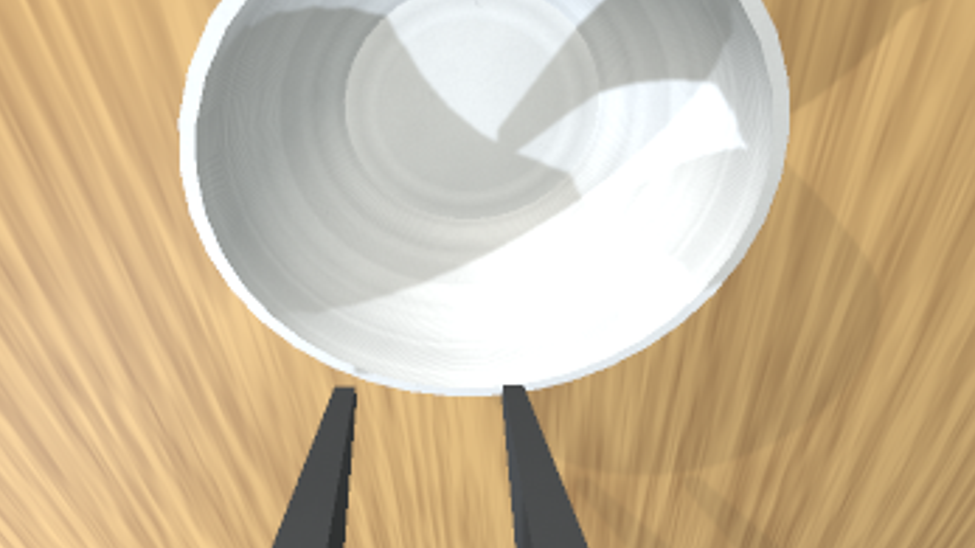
How far forward of the tool tip is the bowl located at <484, 125>, along the tool axis, in metres?
Answer: 0.043
How far forward, along the gripper's axis, is the surface at <925, 237> from the tips of the jaws, in metres?
Answer: 0.049
How far are the tips of the gripper jaws from the surface at <737, 217>, in metres?
Answer: 0.080
left or right to line up w/ the bowl located at <484, 125>?
Answer: right
left or right for the surface at <925, 237>
Answer: right
